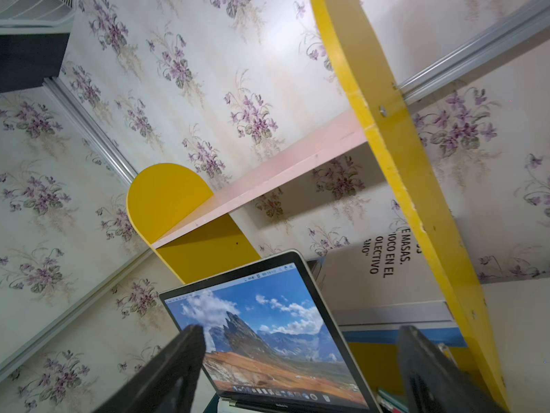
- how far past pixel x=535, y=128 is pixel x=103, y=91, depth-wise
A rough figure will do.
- 41 cm.
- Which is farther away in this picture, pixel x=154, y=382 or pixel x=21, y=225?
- Pixel x=21, y=225.
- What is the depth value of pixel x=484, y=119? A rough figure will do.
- 34 cm.
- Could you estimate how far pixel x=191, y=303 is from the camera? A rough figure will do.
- 36 cm.
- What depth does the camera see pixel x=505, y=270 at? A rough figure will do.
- 43 cm.
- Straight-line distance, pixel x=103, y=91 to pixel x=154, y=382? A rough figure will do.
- 88 cm.
